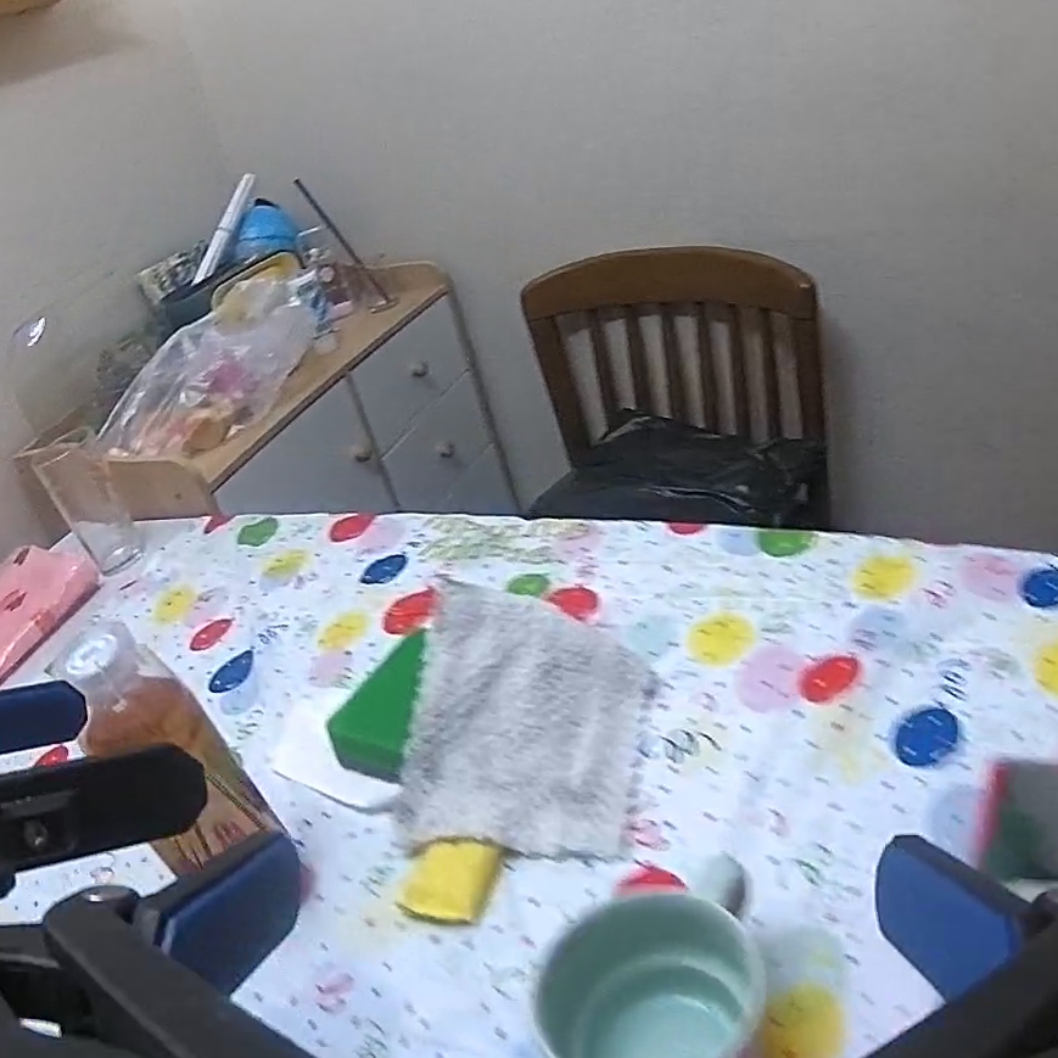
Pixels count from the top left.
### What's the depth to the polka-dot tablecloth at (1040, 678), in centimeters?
Around 48.3 cm.

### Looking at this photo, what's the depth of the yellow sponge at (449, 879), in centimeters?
That's 45.6 cm.

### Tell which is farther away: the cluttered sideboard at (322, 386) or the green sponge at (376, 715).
My answer is the cluttered sideboard.

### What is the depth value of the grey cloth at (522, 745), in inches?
It's about 20.1 in away.

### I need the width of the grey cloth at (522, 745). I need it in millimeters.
Close to 129 mm.

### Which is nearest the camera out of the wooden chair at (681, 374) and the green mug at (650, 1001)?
Pretty sure it's the green mug.

